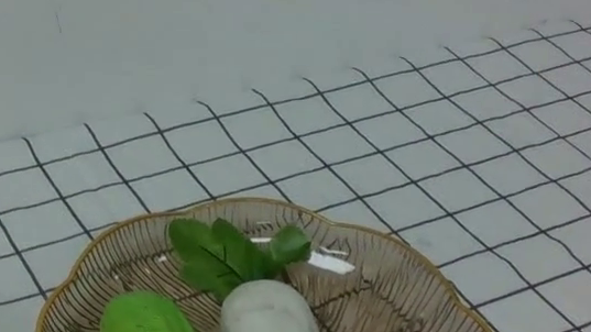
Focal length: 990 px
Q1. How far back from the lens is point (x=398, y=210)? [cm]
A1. 69.1

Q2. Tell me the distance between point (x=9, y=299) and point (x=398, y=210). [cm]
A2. 27.4

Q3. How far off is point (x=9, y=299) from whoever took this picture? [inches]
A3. 21.9

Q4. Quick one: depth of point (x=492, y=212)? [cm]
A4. 70.6

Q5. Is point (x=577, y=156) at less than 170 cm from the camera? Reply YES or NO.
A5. YES

